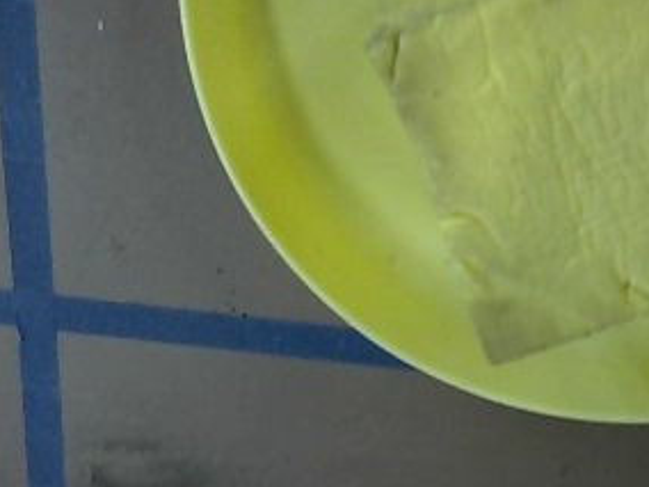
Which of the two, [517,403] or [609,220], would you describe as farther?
[517,403]

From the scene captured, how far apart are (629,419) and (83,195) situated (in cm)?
13.7

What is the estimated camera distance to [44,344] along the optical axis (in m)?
0.272

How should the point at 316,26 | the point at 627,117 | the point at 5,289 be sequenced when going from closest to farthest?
the point at 627,117, the point at 316,26, the point at 5,289

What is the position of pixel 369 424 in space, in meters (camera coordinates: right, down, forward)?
(0.011, 0.046, 0.267)

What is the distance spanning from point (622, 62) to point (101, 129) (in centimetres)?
12.8

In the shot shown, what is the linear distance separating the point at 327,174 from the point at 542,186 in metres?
0.074

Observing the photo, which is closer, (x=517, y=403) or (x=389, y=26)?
(x=389, y=26)

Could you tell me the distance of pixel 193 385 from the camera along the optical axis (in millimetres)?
270

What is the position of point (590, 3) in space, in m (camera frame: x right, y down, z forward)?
(0.041, -0.037, 0.162)

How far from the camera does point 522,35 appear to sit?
0.166m

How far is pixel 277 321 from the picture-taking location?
260 millimetres

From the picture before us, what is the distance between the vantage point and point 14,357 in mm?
275

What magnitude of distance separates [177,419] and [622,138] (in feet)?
0.494

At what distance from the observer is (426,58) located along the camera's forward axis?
0.555 ft

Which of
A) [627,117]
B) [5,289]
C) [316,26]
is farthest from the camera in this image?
[5,289]

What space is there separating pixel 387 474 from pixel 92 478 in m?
0.079

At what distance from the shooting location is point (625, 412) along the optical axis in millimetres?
233

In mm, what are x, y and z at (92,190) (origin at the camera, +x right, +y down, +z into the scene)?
(-54, -12, 254)

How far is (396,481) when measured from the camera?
0.273m

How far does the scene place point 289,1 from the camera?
0.227 metres

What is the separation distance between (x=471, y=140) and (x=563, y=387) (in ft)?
0.284
